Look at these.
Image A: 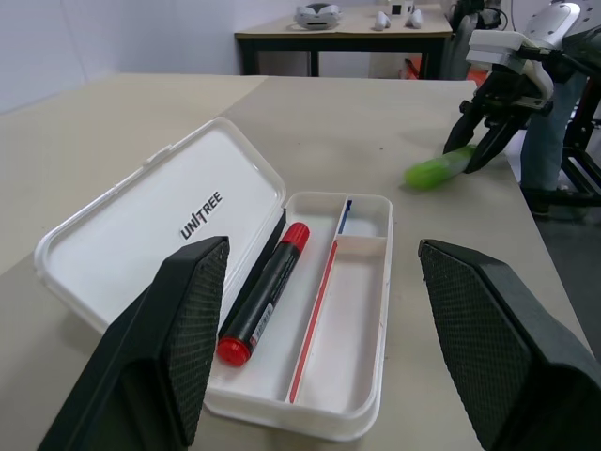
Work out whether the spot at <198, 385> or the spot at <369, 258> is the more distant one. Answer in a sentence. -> It would be the spot at <369, 258>.
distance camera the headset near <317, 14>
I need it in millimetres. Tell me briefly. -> 1239 mm or so.
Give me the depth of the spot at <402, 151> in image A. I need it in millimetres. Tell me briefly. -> Roughly 417 mm.
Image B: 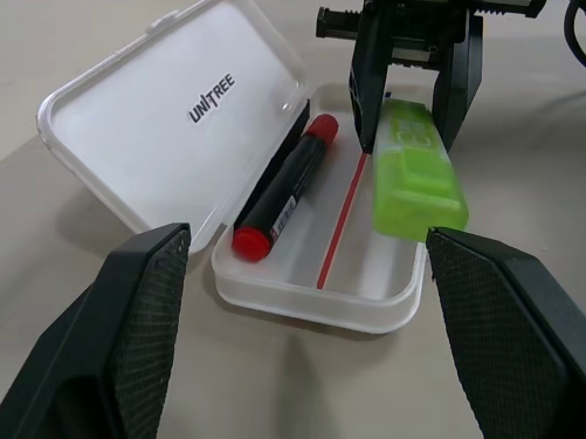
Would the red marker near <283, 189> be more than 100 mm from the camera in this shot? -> yes
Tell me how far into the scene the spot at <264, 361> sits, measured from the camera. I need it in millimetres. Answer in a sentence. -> I'd say 173 mm.
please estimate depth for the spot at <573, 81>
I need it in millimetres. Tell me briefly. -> Maybe 330 mm.
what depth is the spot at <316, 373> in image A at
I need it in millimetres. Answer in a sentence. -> The camera is 189 mm from the spot at <316, 373> in image A.
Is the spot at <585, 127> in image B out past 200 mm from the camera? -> yes
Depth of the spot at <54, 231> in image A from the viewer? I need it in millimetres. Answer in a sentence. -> The camera is 152 mm from the spot at <54, 231> in image A.
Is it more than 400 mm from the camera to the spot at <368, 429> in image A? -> no
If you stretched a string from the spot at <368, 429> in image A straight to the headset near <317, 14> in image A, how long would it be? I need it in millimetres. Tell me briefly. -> Roughly 1348 mm in a straight line.
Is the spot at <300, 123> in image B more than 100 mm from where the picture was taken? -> yes
